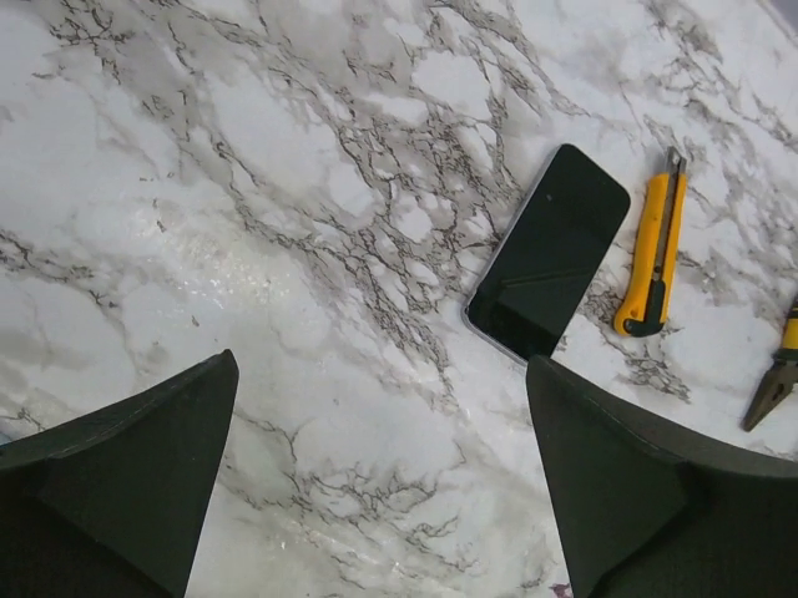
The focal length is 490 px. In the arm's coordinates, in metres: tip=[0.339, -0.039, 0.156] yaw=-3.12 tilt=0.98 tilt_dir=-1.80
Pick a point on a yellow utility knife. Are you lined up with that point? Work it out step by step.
Yellow utility knife: at (641, 317)
Where the gripper would land if lowered straight down: (308, 351)
Gap right in the picture: about 0.227 m
Gap up in the picture: about 0.021 m
Picture right, in the arm's axes = (cos(yaw), sin(yaw)) = (cos(-3.12), sin(-3.12)) = (-1.000, -0.022)
Picture up, in the arm's axes = (-sin(yaw), cos(yaw)) = (0.022, -1.000)
Move = gap right * picture right + gap up * picture up = 0.227 * (-1.000, -0.022) + 0.021 * (0.022, -1.000) = (-0.227, -0.026) m
Goal = tip + move = (0.339, -0.039) + (-0.227, -0.026) = (0.112, -0.065) m
Length of the move = sqrt((-0.227)^2 + (-0.026)^2) = 0.228 m
Lined up (within 0.02 m)? 0.228 >= 0.02, so no
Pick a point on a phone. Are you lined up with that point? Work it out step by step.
Phone: at (544, 264)
Where the gripper would land if lowered straight down: (308, 351)
Gap right in the picture: about 0.153 m
Gap up in the picture: about 0.056 m
Picture right, in the arm's axes = (cos(yaw), sin(yaw)) = (cos(-3.12), sin(-3.12)) = (-1.000, -0.022)
Picture up, in the arm's axes = (-sin(yaw), cos(yaw)) = (0.022, -1.000)
Move = gap right * picture right + gap up * picture up = 0.153 * (-1.000, -0.022) + 0.056 * (0.022, -1.000) = (-0.152, -0.059) m
Goal = tip + move = (0.339, -0.039) + (-0.152, -0.059) = (0.187, -0.098) m
Length of the move = sqrt((-0.152)^2 + (-0.059)^2) = 0.163 m
Lined up (within 0.02 m)? 0.163 >= 0.02, so no
